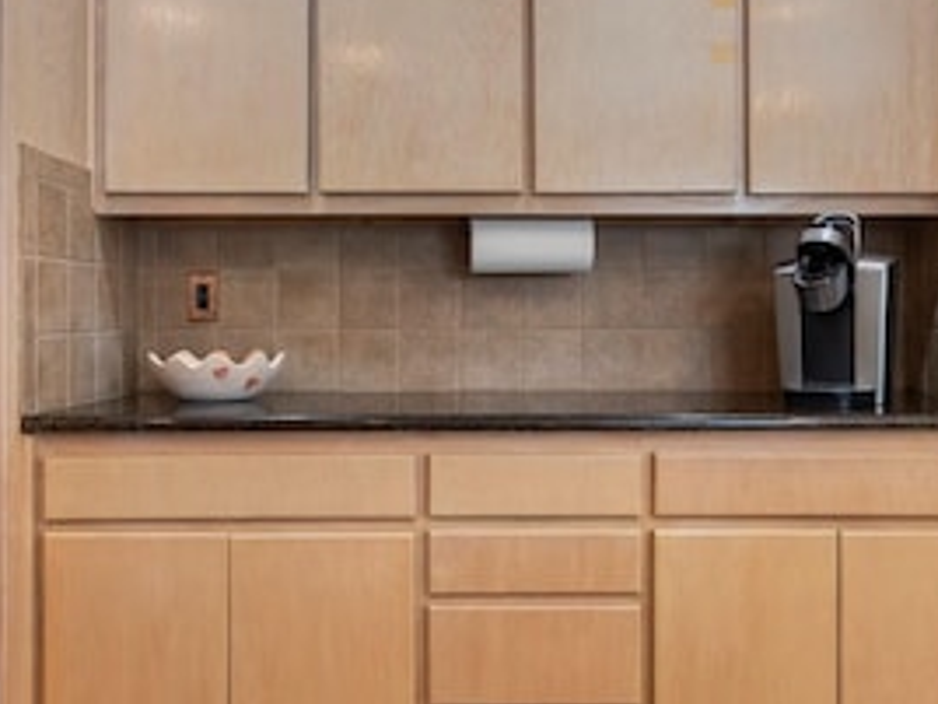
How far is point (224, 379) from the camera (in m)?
2.525
